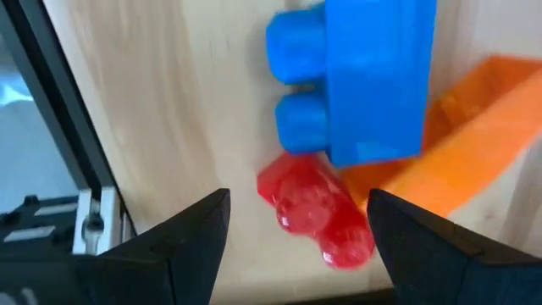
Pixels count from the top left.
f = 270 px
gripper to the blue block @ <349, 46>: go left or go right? With respect to the fingers, the blue block @ <349, 46> is located on the right.
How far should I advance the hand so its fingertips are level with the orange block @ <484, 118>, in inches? The forward distance from the fingertips along the approach axis to the orange block @ <484, 118> is 0.7 inches.
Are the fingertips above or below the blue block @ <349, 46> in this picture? The fingertips appear below the blue block @ <349, 46> in the picture.
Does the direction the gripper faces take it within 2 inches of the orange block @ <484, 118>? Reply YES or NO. NO
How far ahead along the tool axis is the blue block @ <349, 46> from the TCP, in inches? The fingertips would draw level with the blue block @ <349, 46> after a forward move of 0.3 inches.
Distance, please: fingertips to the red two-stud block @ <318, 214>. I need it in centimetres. From the fingertips, the distance to the red two-stud block @ <318, 214> comes to 1.6 centimetres.
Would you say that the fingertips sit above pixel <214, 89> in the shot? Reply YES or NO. NO.
